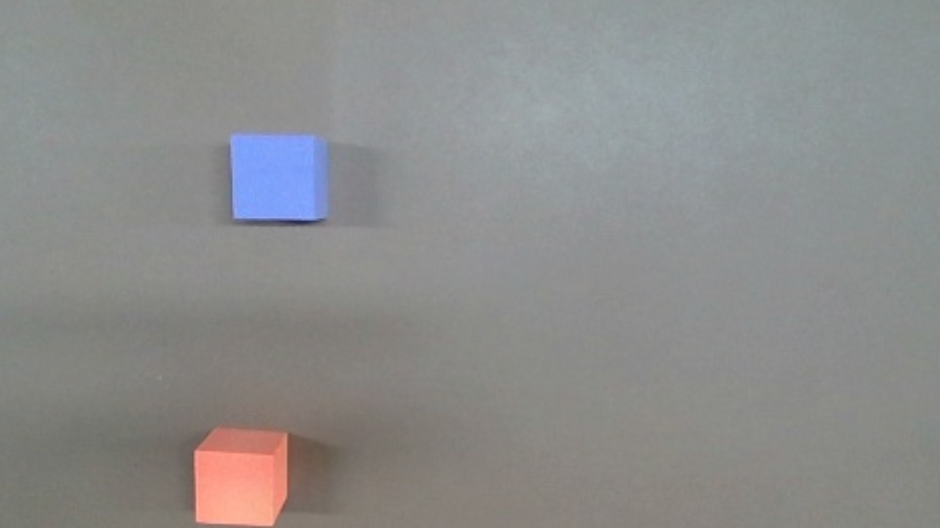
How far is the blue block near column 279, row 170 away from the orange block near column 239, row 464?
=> Best guess: 23 centimeters.
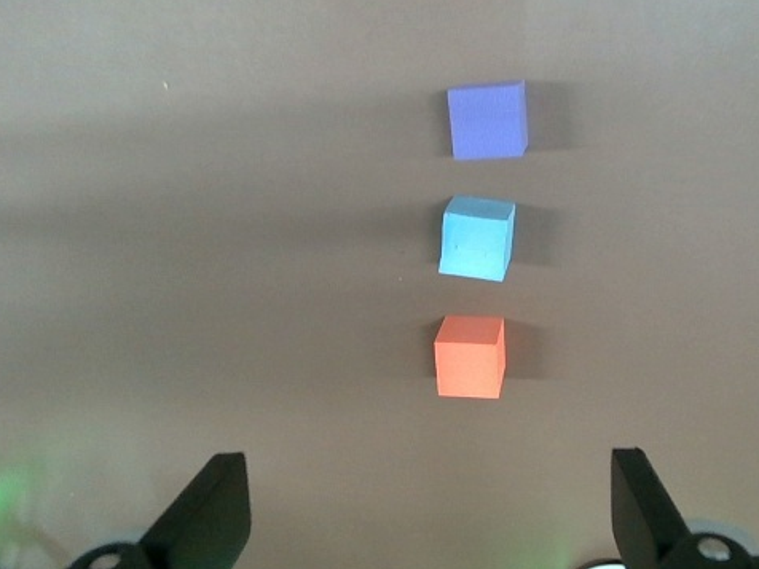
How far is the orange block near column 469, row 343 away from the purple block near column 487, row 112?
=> Best guess: 22 centimeters.
